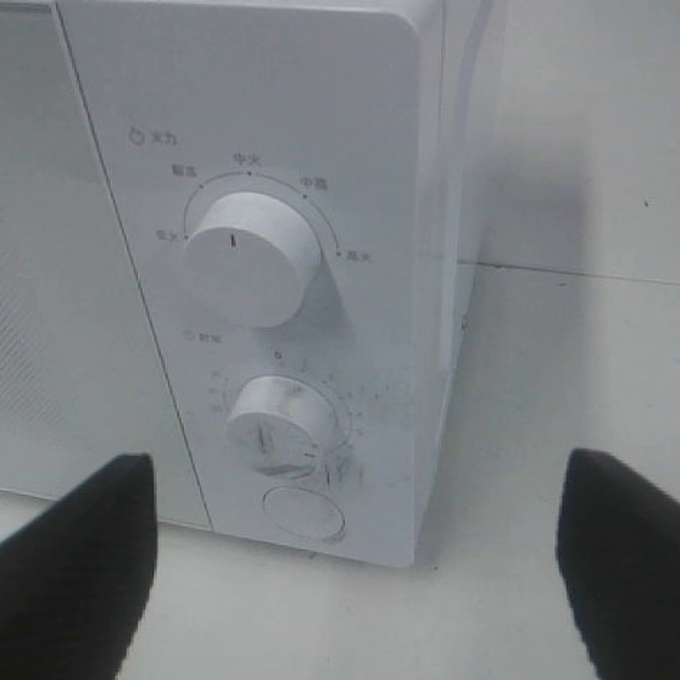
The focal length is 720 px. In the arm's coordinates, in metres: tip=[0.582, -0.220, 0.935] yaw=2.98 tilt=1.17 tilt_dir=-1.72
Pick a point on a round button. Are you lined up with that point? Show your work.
Round button: pixel (252, 252)
Spot straight below the gripper: below the picture
Gap right in the picture: about -0.027 m
Gap up in the picture: about 0.088 m
Picture right, in the arm's axes = (cos(yaw), sin(yaw)) = (cos(2.98), sin(2.98)) = (-0.987, 0.161)
Picture up, in the arm's axes = (-sin(yaw), cos(yaw)) = (-0.161, -0.987)
Move = gap right * picture right + gap up * picture up = -0.027 * (-0.987, 0.161) + 0.088 * (-0.161, -0.987) = (0.012, -0.091) m
New position = tip + move = (0.582, -0.220) + (0.012, -0.091) = (0.594, -0.311) m
Distance to move = sqrt(0.012^2 + (-0.091)^2) = 0.092 m
Lined up (within 0.02 m)? 0.092 >= 0.02, so no
